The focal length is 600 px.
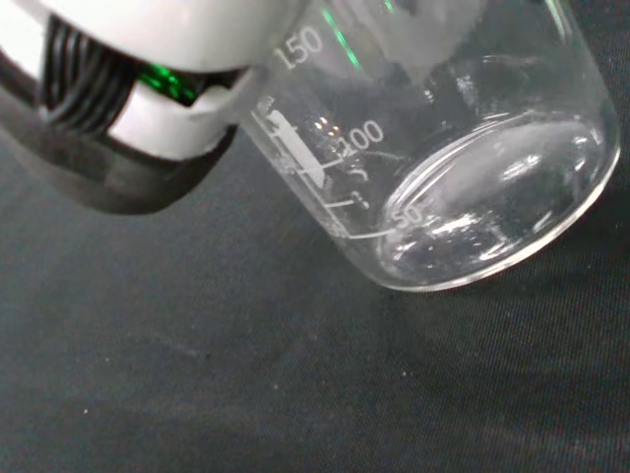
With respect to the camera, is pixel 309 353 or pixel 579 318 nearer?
pixel 579 318

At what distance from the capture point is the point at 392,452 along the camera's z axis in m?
0.13

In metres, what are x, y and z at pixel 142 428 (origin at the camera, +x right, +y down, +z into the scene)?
(-0.048, 0.053, 0.167)

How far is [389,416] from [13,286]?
19.6 centimetres

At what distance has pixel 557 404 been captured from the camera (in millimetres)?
116

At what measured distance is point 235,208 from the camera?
8.51 inches

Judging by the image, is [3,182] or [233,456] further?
[3,182]

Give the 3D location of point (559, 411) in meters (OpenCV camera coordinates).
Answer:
(0.046, 0.033, 0.115)

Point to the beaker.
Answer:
[443, 168]

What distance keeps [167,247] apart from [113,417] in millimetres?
66

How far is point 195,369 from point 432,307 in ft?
0.23

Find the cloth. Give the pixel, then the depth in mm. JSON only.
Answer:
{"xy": [247, 374], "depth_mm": 161}

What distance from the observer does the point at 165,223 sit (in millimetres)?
234

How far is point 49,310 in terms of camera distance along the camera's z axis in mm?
233

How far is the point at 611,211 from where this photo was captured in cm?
13.6

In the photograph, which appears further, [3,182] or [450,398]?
[3,182]

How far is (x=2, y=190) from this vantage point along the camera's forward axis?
1.135 ft

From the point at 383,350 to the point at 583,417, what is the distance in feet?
0.15

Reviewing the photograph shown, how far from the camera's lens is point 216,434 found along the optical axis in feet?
0.50
